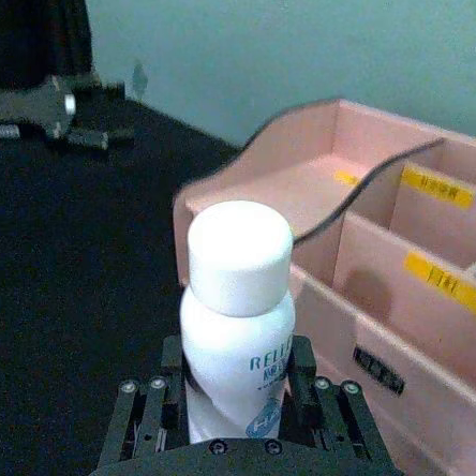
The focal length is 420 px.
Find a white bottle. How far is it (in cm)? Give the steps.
Location: (237, 315)
Endpoints: (181, 323), (294, 319)
Size in the image = sqrt((294 - 181)^2 + (323 - 319)^2) = 113 px
Real size: about 3.7 cm
Depth = focal length * real size / size in the image = 420 * 3.7 / 113 = 13.8 cm
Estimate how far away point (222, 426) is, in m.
0.15
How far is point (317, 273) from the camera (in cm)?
29.3
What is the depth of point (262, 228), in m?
0.13
